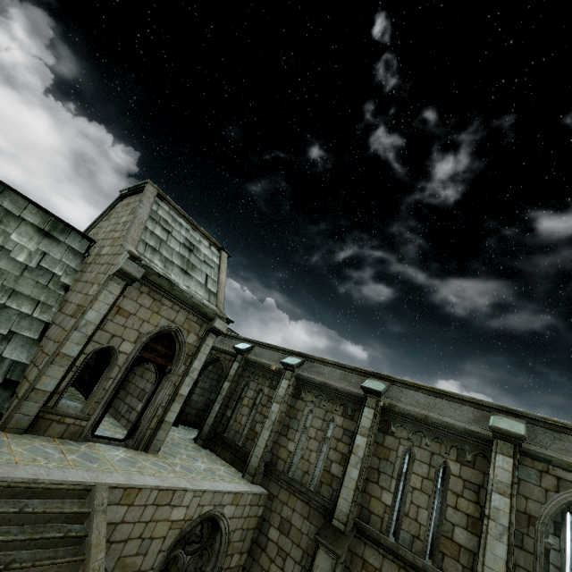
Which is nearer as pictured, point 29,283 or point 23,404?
point 23,404

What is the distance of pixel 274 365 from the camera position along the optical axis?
13.1 meters

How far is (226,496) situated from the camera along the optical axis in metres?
8.87

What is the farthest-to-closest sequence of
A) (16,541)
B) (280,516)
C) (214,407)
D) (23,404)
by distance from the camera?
(214,407) → (280,516) → (23,404) → (16,541)

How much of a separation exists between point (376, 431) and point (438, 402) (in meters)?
2.22

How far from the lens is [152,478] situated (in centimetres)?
738

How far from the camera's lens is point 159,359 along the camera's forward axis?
9391mm

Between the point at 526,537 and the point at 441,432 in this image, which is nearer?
the point at 526,537

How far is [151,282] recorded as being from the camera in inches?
345

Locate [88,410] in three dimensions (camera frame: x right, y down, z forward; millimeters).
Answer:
(-5351, 3385, 7766)

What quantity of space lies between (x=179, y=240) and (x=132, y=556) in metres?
9.25

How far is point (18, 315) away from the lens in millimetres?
7930

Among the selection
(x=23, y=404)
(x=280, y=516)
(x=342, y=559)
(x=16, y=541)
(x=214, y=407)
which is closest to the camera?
(x=16, y=541)

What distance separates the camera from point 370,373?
10641mm

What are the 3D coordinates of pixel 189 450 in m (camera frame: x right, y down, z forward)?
(-3.85, 6.58, 11.47)

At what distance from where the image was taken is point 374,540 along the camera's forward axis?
322 inches

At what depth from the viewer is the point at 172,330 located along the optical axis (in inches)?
375

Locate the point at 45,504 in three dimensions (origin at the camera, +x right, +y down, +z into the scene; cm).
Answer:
(-443, 402, 526)

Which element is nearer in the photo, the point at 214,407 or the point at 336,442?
the point at 336,442

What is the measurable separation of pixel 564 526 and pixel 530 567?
356cm

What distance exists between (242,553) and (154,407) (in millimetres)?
5805

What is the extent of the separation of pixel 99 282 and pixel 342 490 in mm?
9678

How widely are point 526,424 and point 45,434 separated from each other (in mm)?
12609
